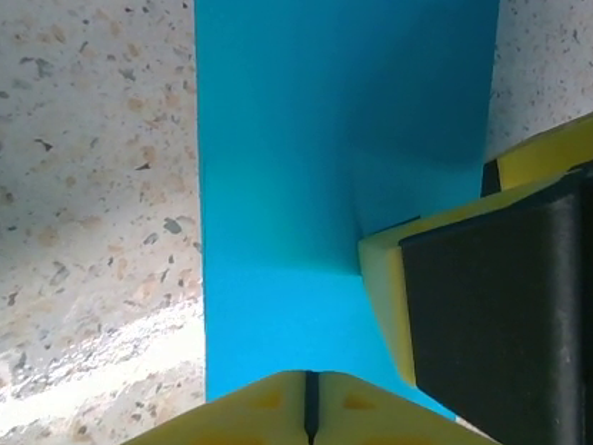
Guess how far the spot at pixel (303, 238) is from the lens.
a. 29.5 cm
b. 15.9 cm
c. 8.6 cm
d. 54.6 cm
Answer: b
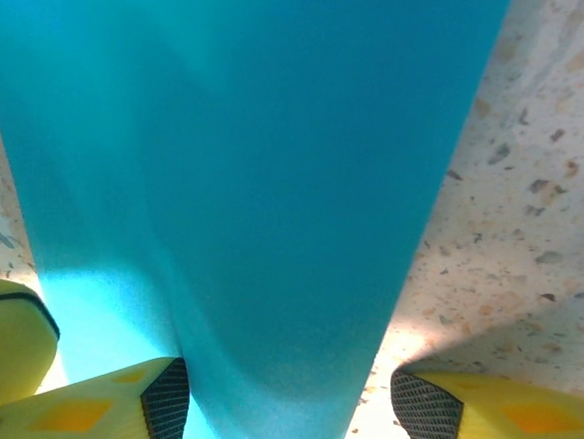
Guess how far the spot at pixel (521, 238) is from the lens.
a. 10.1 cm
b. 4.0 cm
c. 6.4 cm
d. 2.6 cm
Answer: c
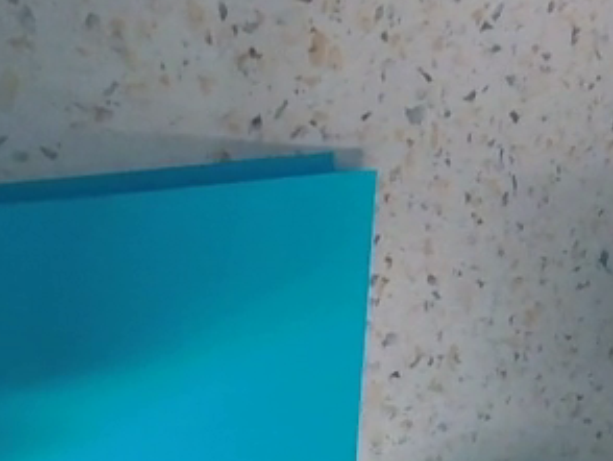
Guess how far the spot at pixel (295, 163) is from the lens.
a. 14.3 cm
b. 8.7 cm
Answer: a
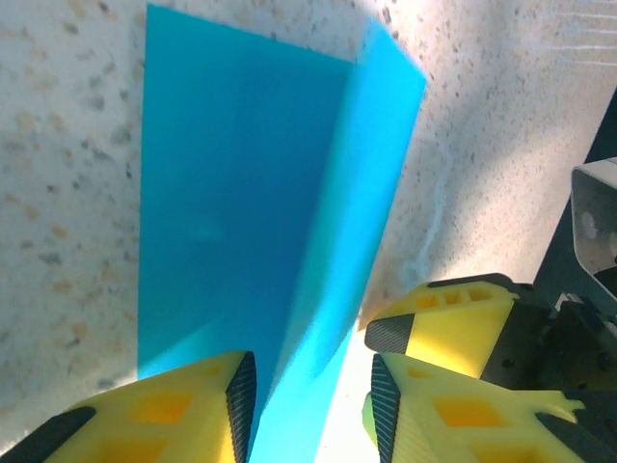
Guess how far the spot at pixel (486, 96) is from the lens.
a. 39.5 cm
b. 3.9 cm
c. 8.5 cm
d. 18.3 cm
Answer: d
